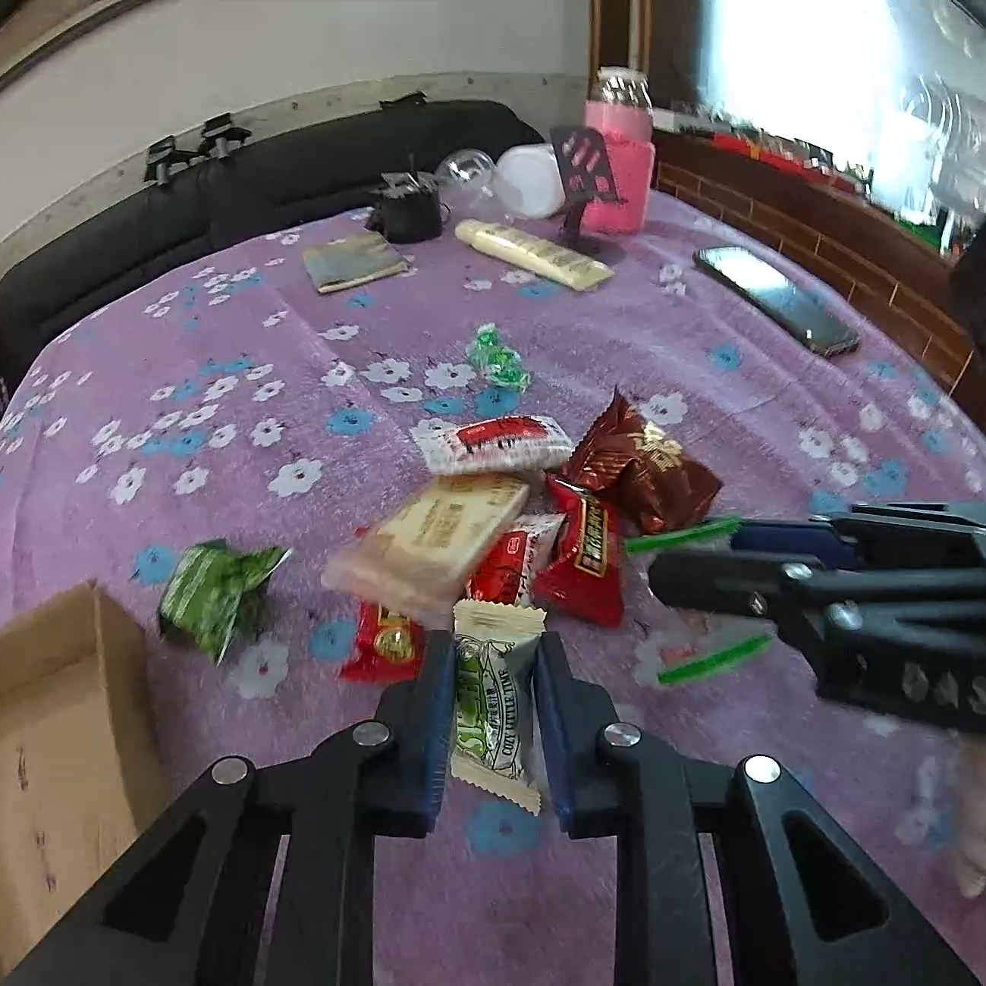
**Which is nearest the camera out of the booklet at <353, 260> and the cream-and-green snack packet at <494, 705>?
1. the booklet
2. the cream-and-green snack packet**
2.

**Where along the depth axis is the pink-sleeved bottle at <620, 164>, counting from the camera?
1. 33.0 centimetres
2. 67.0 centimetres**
1.

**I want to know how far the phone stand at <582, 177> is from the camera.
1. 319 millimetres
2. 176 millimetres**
1.

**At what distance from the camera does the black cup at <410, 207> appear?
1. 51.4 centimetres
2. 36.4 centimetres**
2.

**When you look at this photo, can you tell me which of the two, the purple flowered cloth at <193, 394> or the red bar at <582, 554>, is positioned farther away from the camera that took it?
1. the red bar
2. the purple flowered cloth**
2.

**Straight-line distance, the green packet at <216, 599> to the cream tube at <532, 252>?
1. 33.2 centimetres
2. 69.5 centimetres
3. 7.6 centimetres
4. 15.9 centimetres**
1.

